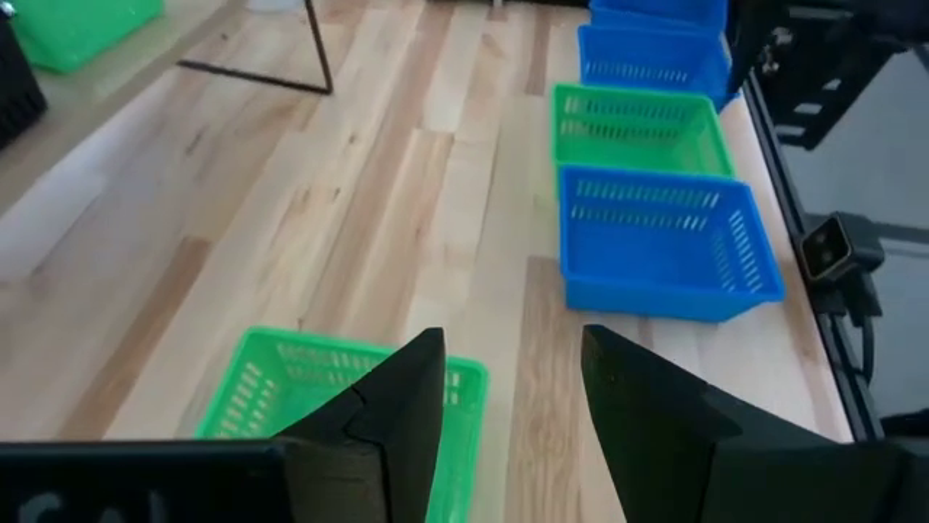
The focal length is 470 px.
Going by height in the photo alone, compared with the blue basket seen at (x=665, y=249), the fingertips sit lower.
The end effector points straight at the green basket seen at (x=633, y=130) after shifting 16.0 centimetres right and 2.2 centimetres up.
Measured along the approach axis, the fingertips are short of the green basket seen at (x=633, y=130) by 41.1 centimetres.
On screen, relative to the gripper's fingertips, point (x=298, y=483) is lower.
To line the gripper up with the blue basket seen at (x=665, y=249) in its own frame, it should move 16.2 centimetres right and 7.1 centimetres down.
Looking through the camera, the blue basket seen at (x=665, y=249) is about 41.3 centimetres away.
